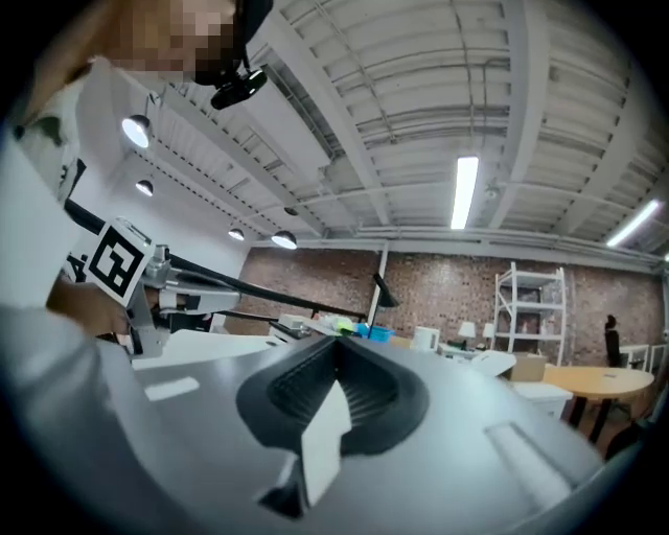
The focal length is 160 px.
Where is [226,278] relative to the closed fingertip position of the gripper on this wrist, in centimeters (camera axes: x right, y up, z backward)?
(-70.1, -6.0, -77.5)

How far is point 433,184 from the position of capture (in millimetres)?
1592

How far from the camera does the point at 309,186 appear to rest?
9.254 ft

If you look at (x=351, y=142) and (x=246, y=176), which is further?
(x=246, y=176)

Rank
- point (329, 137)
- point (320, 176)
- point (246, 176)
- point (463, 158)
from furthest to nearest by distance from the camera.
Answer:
point (246, 176), point (320, 176), point (329, 137), point (463, 158)

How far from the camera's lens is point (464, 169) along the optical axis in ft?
3.600

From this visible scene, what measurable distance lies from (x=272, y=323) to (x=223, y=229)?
545.8cm

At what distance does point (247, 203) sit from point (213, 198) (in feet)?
4.577

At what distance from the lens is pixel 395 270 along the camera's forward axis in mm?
2975

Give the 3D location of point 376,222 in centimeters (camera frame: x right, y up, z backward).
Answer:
(84.4, 82.6, -323.2)

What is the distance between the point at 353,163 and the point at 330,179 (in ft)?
2.390

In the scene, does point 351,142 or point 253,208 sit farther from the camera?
point 253,208

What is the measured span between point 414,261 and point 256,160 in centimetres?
350.5

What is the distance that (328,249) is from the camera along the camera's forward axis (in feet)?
13.146

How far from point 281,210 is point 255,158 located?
1.613 meters

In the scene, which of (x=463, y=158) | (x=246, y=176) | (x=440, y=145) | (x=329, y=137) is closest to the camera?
(x=463, y=158)

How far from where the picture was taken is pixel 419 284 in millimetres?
2646

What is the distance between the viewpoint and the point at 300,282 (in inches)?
158.21

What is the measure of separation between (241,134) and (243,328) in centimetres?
476.9

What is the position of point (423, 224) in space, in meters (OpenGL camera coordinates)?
(1.735, 0.736, -2.873)

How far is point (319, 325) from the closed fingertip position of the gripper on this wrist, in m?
0.875

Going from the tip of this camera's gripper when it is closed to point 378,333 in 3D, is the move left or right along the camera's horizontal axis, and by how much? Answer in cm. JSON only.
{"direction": "right", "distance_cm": 29.9}

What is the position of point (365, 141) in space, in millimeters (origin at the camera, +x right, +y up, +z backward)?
(360, 1524, -1710)

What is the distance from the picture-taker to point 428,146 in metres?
1.490

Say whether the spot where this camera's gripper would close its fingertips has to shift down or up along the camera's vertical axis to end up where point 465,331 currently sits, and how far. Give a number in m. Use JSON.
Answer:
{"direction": "down", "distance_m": 0.805}

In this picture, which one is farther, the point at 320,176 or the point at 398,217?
the point at 398,217

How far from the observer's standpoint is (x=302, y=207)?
134.36 inches
